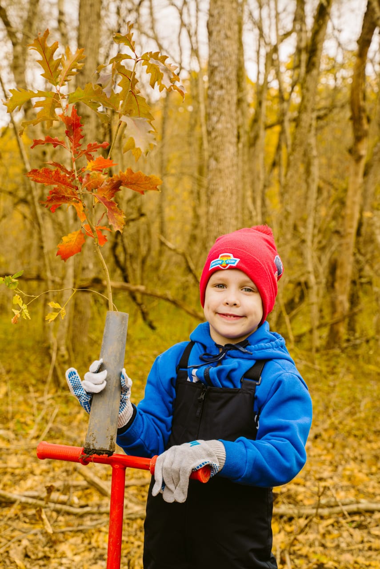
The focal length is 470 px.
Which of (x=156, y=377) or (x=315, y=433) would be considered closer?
(x=156, y=377)

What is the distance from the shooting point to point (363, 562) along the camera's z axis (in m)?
3.32

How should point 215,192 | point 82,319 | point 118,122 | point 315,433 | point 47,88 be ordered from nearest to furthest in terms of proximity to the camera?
1. point 118,122
2. point 215,192
3. point 315,433
4. point 82,319
5. point 47,88

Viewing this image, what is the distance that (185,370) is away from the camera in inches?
82.4

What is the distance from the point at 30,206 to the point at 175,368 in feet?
18.5

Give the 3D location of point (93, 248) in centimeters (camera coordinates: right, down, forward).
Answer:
(-147, -55, 711)

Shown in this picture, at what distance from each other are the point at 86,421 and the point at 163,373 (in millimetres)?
4050

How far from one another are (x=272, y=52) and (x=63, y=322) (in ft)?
17.4

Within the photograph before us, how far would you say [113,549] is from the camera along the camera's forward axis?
1681mm

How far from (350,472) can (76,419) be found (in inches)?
129

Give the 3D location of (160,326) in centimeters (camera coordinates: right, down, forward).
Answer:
(-62, 88, 990)

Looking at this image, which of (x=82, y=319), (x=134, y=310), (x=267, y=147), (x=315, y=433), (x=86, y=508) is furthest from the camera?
(x=267, y=147)

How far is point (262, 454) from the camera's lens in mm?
1669

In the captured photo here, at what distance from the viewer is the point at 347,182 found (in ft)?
29.3

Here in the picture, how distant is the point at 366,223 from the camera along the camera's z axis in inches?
357

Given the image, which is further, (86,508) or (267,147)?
(267,147)

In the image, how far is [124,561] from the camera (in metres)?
3.28

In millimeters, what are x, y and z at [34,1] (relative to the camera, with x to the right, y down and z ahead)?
(-2544, -4613, 7605)

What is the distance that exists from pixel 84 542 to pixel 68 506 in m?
0.35

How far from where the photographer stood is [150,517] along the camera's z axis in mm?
2004

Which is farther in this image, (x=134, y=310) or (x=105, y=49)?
(x=134, y=310)

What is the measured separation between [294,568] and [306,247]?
16.0ft

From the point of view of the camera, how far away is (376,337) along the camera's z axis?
25.6 feet
